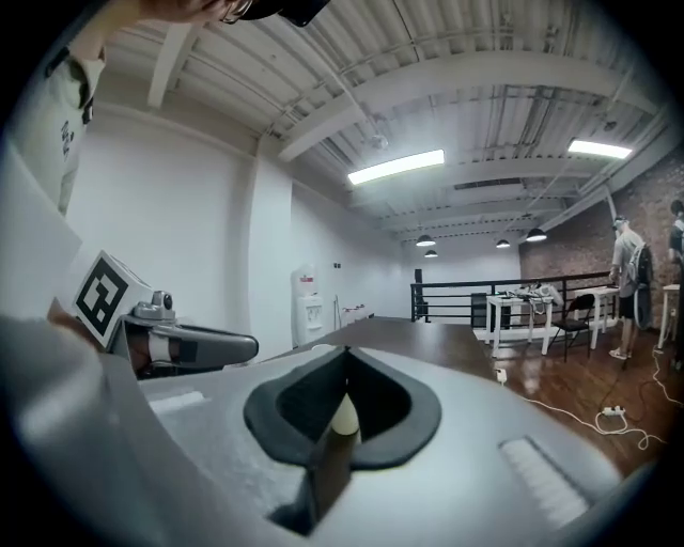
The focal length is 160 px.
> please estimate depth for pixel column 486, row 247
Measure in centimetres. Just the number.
448.4
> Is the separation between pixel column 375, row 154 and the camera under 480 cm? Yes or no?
Yes.
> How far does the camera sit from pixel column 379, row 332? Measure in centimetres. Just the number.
93.3
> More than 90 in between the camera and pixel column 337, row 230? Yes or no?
Yes.
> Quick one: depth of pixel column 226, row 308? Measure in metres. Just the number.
1.402
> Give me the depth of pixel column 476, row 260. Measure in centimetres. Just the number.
465.9
